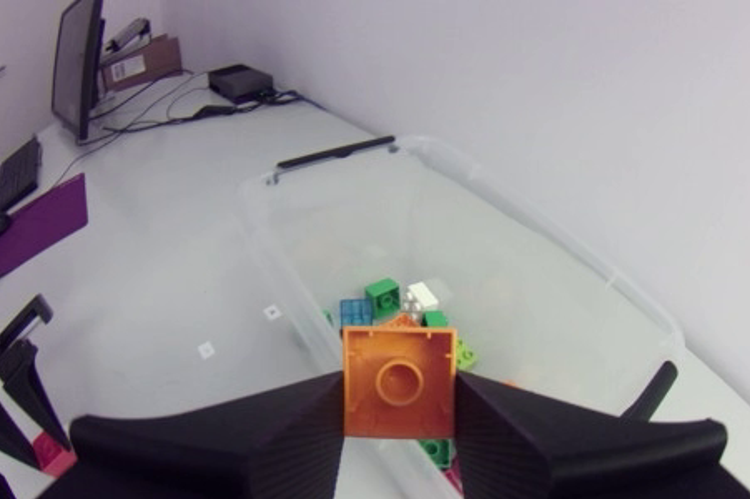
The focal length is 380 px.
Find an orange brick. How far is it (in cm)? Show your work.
Location: (399, 380)
Edge pixels: (399, 323), (399, 438)
Size in the image = 438 - 323 = 115 px
Real size ~ 3.3 cm
Distance from the camera = focal length * real size / size in the image = 380 * 3.3 / 115 = 10.9 cm
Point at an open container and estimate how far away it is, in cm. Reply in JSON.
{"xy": [552, 233], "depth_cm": 25.9}
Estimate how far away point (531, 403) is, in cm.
6.7
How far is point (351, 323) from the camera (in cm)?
35.9
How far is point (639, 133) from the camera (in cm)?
37.1
